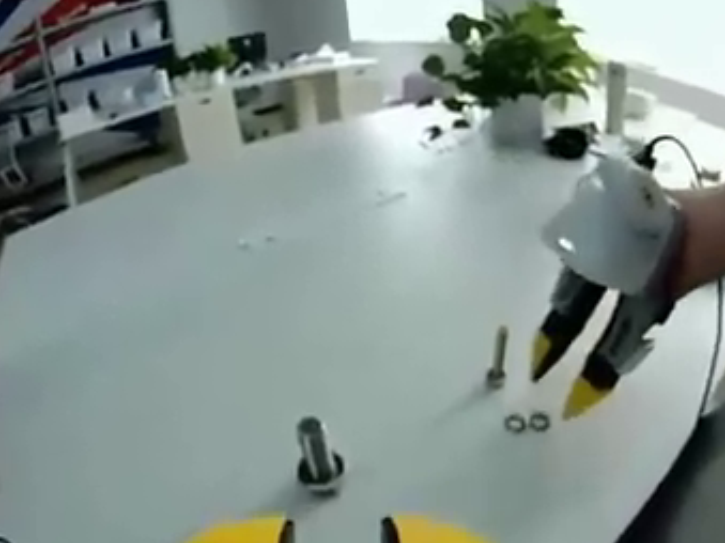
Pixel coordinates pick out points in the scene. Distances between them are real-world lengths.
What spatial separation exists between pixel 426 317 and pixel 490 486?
21.3 centimetres

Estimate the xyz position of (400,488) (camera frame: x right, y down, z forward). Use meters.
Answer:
(0.031, 0.160, 0.309)

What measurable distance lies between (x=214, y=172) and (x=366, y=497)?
2.927 ft

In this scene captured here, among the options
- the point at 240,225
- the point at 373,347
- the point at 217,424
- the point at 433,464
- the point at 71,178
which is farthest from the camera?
the point at 71,178

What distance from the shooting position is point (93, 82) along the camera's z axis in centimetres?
428.9

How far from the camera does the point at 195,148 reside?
9.404 ft

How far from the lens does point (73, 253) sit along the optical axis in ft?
2.395

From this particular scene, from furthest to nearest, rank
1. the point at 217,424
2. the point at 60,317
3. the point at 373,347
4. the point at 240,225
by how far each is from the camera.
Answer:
the point at 240,225 > the point at 60,317 > the point at 373,347 > the point at 217,424

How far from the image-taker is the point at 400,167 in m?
0.908

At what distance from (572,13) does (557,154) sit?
2072mm

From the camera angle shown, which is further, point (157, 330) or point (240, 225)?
point (240, 225)

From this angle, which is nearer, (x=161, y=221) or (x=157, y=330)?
(x=157, y=330)

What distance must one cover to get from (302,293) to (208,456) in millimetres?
242

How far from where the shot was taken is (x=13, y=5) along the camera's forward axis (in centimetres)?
362.6

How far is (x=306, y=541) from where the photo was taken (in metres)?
0.274

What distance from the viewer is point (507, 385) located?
38.9 centimetres

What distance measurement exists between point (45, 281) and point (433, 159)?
0.797 meters

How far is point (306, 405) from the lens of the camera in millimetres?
388

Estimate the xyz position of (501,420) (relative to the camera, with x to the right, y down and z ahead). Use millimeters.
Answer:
(119, 123, 356)

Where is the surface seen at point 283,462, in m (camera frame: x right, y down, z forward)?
(-0.062, 0.152, 0.335)

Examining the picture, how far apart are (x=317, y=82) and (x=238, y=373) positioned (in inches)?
137.90

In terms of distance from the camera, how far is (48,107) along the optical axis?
13.429 feet

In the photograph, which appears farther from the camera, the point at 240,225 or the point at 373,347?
the point at 240,225
